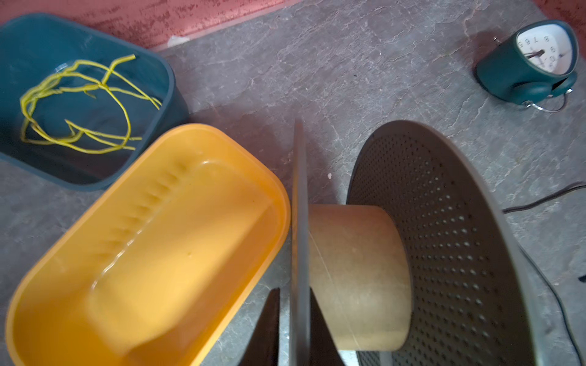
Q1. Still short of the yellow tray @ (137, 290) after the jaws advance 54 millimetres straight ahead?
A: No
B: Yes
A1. B

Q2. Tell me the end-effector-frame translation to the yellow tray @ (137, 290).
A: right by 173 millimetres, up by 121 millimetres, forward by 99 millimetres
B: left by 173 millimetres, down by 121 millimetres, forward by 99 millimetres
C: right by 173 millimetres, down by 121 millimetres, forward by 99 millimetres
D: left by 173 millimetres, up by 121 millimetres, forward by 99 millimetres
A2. B

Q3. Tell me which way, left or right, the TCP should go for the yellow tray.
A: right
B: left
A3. B

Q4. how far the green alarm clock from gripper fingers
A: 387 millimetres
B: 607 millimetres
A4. A

